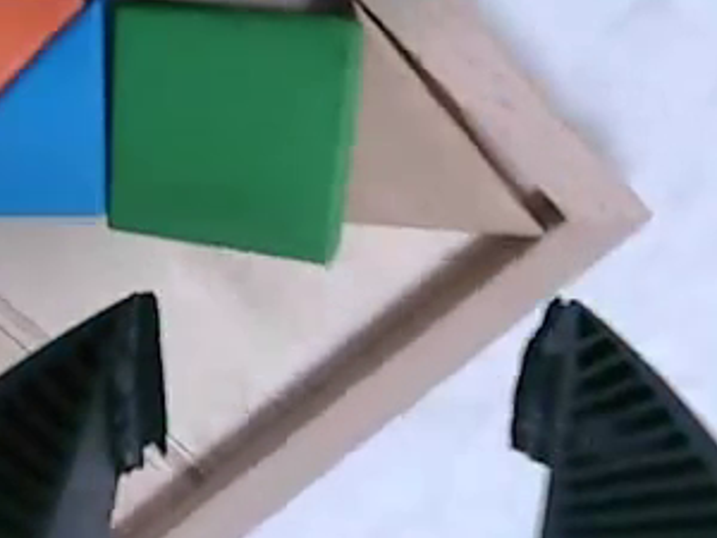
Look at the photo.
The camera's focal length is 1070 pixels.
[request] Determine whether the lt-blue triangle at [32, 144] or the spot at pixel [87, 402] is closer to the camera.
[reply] The spot at pixel [87, 402]
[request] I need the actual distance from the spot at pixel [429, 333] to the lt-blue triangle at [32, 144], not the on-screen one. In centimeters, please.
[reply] Roughly 7.3 centimeters
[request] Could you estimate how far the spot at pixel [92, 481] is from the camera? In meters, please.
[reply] Roughly 0.108 meters
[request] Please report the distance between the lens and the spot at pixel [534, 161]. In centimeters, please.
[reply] Roughly 17.2 centimeters
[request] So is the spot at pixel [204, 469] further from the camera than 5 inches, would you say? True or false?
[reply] True
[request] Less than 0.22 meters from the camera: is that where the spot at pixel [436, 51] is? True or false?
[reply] True
